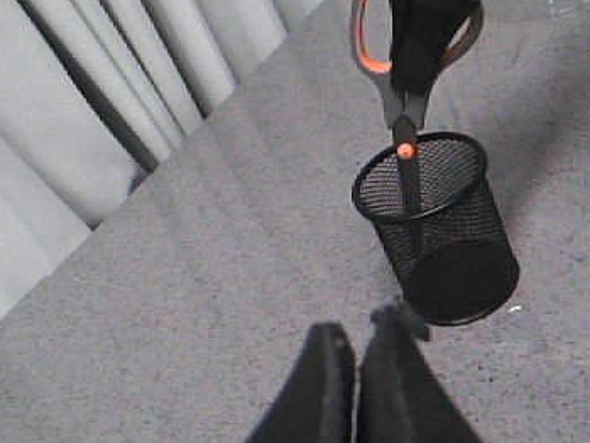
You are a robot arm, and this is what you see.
| the spot at (103,158) camera depth | 34.5 inches |
| farther item, the spot at (100,175) vs the spot at (298,225) | The spot at (100,175) |
| d(the spot at (322,421), the spot at (103,158)) | 32.3 inches |
